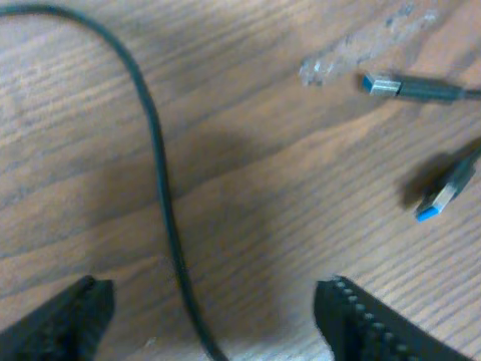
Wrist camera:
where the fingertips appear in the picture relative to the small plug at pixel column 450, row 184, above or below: below
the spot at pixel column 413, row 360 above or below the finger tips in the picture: below
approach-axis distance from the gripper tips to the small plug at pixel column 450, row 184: 5.0 cm
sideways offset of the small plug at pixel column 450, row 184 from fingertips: 9.9 cm right
